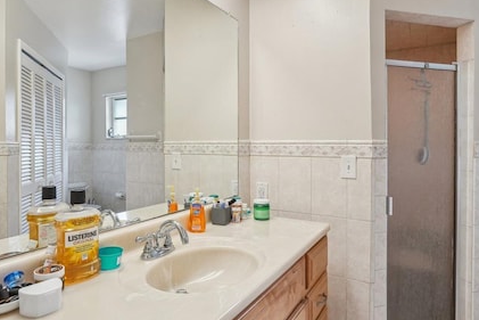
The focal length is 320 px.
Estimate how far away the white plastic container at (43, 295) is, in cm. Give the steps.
Edge pixels: (18, 297), (62, 297)
Physical span ≈ 9.7 cm
Span in pixels = 62 - 18 = 44 px
Depth = focal length · physical span / span in pixels = 320 · 9.7 / 44 = 70.5 cm
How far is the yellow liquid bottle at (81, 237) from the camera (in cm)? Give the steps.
Edge pixels: (77, 191), (77, 282)
Physical span ≈ 25.7 cm
Span in pixels = 282 - 191 = 91 px
Depth = focal length · physical span / span in pixels = 320 · 25.7 / 91 = 90.4 cm
